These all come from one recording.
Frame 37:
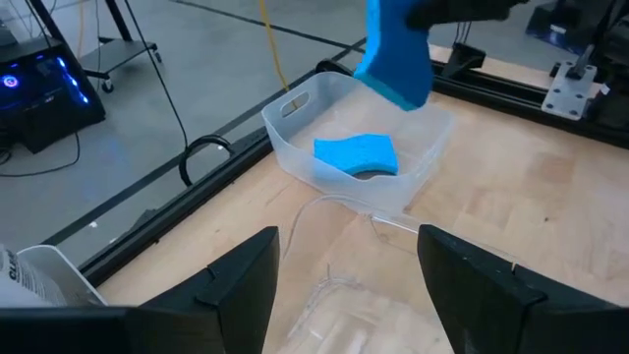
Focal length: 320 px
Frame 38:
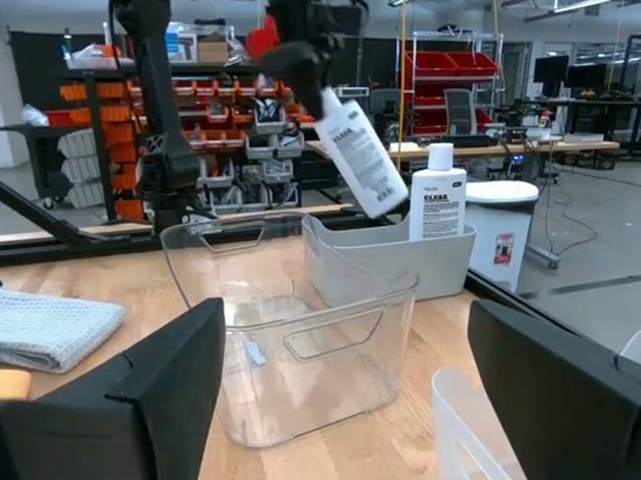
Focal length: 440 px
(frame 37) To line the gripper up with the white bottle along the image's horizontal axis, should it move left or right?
left
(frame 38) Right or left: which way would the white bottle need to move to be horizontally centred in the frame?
left
